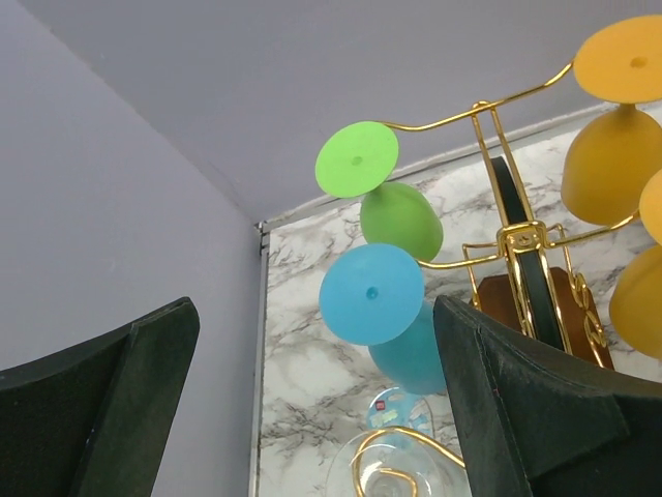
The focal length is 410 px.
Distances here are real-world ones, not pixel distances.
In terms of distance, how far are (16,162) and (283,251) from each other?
40.1 centimetres

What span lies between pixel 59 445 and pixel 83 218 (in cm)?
43.7

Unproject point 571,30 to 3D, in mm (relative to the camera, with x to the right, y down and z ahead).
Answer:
(307, -290, 521)

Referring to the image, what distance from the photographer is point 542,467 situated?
75mm

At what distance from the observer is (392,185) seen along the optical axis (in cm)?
39.8

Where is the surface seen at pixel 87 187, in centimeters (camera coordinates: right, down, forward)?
(-28.2, -7.5, 45.8)

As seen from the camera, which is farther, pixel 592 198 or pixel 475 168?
pixel 475 168

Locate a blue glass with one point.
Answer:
(372, 295)

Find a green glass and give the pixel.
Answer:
[398,217]

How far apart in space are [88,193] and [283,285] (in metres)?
0.32

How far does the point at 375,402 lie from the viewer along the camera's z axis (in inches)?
20.11

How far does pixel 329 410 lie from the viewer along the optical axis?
0.53 meters

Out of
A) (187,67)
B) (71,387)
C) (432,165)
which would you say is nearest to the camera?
(71,387)

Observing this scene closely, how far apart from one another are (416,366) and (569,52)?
49.1 centimetres

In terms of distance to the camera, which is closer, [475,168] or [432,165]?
[475,168]

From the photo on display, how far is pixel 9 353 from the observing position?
338 millimetres

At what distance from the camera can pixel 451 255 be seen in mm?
574

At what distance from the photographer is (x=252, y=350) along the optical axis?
665mm

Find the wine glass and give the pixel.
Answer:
(393, 472)

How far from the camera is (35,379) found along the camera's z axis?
0.07 m
